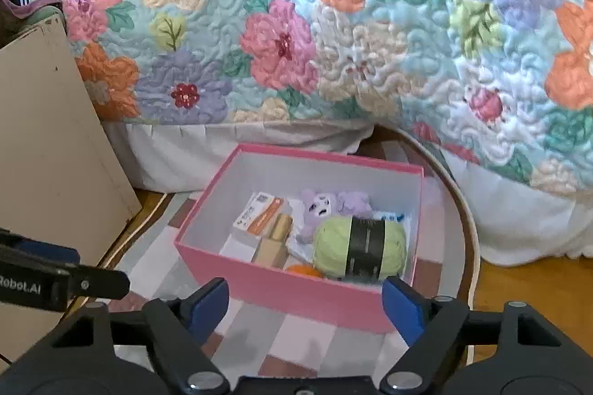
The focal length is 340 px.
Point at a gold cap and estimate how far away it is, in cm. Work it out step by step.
Location: (282, 228)
Edge pixels: (276, 240), (288, 215)
Size in pixels = √((288 − 276)² + (240 − 215)²) = 28 px
Real size ≈ 4.0 cm
Depth = focal length × real size / size in pixels = 340 × 4.0 / 28 = 48.6 cm
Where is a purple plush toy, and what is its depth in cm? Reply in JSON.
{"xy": [320, 205], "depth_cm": 48.4}
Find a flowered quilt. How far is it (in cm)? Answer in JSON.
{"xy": [503, 27], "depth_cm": 24.2}
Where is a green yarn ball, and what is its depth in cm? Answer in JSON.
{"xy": [332, 236], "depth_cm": 39.9}
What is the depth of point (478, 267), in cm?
42.0
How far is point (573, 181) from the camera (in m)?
0.292
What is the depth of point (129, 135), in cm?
53.4
